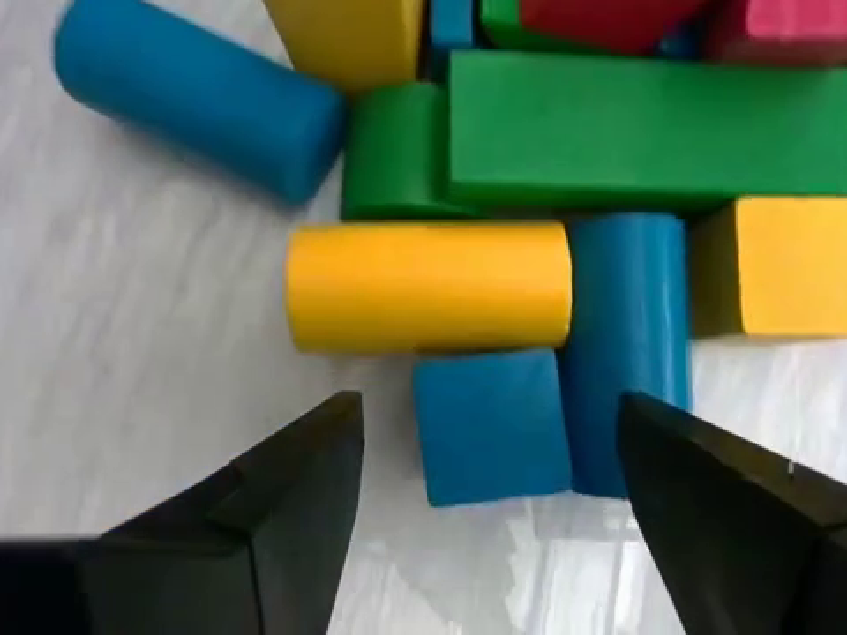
Q1. If a caption for this image read 'the blue block seen at (149, 69) is on the right, the yellow cube seen at (780, 253) is on the left', would the caption contain an error?
A1. Yes

Q2. Tap the yellow cube seen at (780, 253) on its right side, camera view. Does the yellow cube seen at (780, 253) end up farther or closer, relative to the blue block seen at (149, 69)?
A2. Closer

